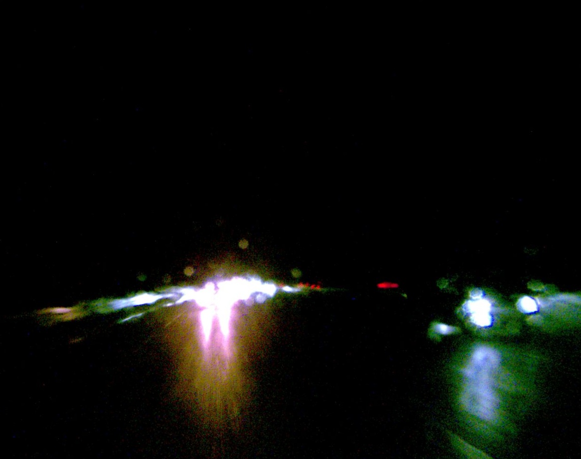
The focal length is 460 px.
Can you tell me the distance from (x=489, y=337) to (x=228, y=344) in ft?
22.8

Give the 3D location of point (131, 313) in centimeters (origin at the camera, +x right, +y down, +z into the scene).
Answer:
(-882, 459, 2414)

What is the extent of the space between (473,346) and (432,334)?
87.7 inches

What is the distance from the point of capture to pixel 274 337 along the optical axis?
44.2 feet

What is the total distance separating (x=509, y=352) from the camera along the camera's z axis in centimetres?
1051

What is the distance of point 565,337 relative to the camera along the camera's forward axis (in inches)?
506

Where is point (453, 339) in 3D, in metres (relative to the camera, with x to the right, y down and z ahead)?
(4.25, 2.91, 12.70)

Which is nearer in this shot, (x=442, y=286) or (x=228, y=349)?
(x=228, y=349)

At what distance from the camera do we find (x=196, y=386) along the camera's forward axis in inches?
283

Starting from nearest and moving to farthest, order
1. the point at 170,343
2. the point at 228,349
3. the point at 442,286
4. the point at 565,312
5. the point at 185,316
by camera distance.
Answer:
the point at 228,349 → the point at 170,343 → the point at 442,286 → the point at 565,312 → the point at 185,316

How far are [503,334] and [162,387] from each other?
34.0ft

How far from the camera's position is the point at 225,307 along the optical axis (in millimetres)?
28719

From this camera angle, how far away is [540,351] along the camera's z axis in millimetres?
10622

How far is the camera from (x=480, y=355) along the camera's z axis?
10162 millimetres

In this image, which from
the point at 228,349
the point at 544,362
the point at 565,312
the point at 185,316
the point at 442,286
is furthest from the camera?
the point at 185,316

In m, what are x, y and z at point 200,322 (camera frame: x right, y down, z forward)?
(-4.01, 4.08, 19.72)

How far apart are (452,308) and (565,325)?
387 centimetres

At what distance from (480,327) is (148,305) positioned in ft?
75.6

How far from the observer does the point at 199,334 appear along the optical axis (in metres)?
14.6

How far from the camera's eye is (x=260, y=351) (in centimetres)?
1098

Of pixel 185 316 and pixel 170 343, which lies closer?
pixel 170 343

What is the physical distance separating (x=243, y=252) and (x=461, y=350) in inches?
351

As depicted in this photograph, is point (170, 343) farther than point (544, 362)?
Yes
